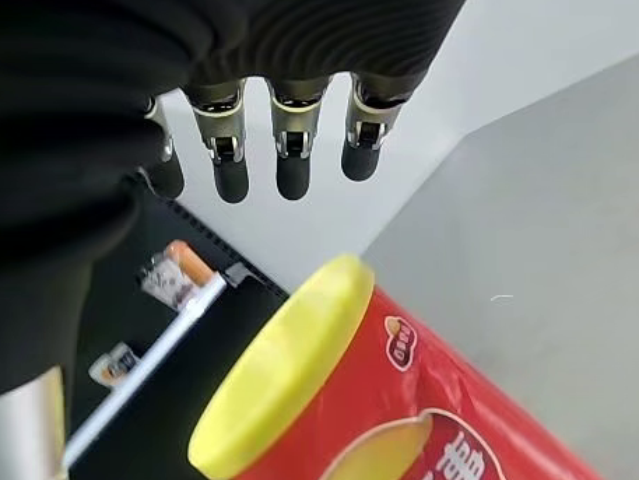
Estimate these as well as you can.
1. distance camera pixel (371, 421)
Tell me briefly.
Roughly 0.120 metres.
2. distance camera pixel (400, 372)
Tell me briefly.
Roughly 0.125 metres.
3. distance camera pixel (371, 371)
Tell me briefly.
Roughly 0.121 metres.
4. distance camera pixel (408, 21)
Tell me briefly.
Roughly 0.074 metres.
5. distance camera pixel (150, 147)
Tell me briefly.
Roughly 0.061 metres.
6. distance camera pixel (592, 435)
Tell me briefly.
Roughly 0.320 metres.
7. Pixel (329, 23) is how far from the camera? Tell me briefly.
Depth: 0.069 metres.
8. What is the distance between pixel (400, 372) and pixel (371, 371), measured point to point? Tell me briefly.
Around 0.009 metres.
